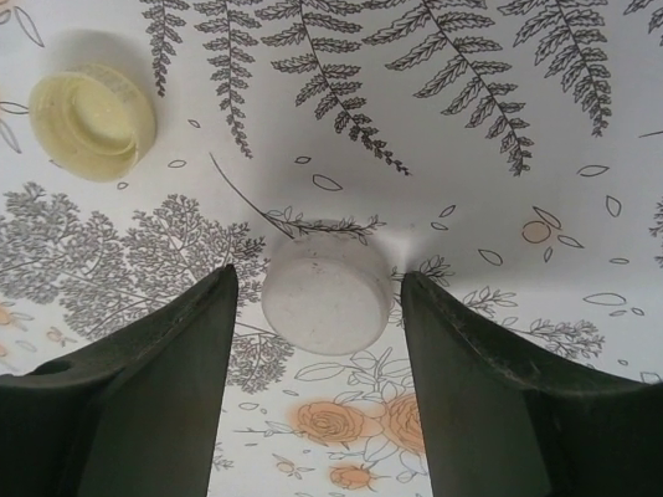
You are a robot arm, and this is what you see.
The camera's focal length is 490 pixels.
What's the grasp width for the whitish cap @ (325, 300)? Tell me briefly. Maybe 3.9 centimeters.
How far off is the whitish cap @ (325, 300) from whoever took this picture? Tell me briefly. 14.7 centimeters or so.
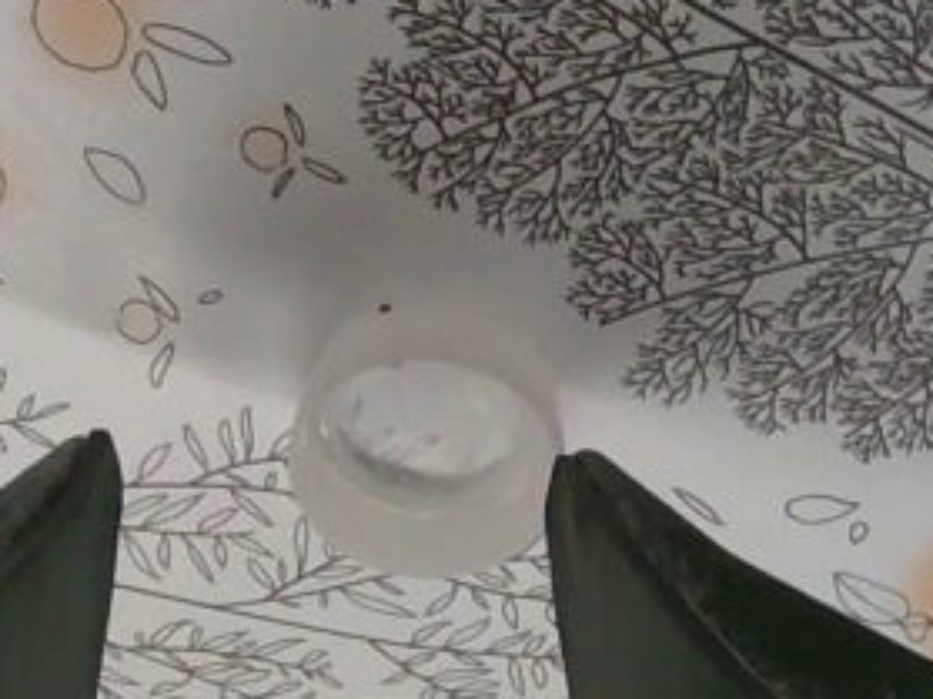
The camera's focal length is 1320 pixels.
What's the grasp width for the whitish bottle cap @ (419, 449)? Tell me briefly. Maybe 3.4 centimeters.
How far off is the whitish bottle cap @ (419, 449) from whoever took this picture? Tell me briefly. 16.9 centimeters or so.
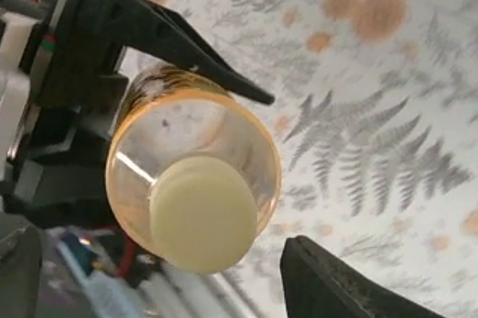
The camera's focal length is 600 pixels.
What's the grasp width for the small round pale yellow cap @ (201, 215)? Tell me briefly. Maybe 2.9 centimeters.
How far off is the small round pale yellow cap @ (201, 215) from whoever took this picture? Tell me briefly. 16.2 centimeters or so.
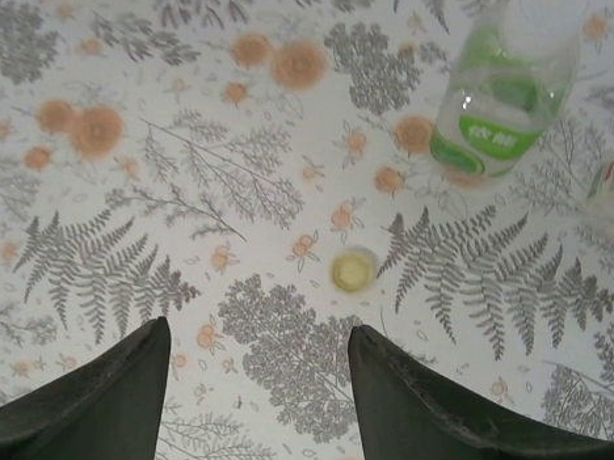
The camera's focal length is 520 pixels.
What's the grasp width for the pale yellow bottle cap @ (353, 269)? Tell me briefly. Maybe 2.9 centimeters.
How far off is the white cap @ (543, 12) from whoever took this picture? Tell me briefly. 21.8 centimeters or so.
